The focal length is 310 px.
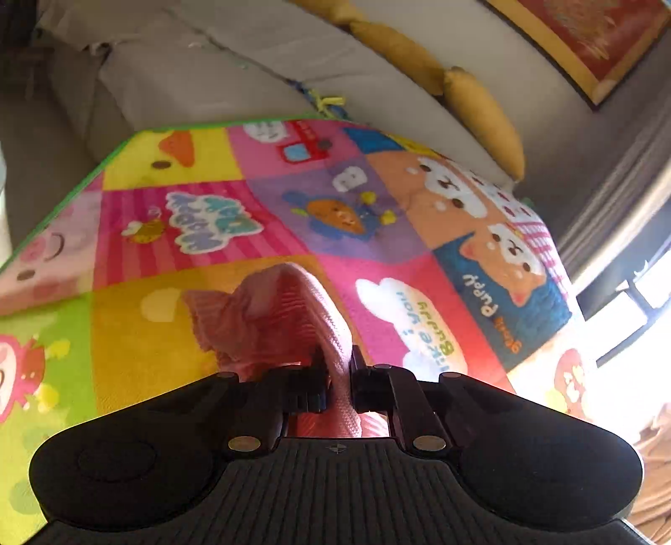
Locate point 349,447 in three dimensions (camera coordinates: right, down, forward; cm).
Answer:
(0.3, 3.7, 6.1)

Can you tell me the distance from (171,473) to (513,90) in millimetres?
1252

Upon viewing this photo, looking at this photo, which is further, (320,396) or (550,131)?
(550,131)

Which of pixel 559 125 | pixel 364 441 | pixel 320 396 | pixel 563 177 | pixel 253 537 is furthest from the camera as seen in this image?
pixel 563 177

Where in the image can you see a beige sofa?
(235, 63)

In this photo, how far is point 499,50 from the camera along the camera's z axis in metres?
0.83

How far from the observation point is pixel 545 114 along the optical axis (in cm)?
80.6

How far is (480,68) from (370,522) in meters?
1.29

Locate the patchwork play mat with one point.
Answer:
(218, 218)

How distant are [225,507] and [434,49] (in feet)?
4.54

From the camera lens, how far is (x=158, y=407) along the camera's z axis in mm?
69

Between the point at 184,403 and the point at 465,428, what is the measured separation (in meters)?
0.07

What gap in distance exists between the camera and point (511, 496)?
4.0 centimetres

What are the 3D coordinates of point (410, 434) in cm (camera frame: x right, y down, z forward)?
(1.7, 3.6, 6.5)

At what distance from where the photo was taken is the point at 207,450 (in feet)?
0.18

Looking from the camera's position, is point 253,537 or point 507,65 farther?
point 507,65

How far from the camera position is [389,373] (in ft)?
0.34

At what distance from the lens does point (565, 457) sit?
46mm

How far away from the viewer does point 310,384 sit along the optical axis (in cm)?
10.3
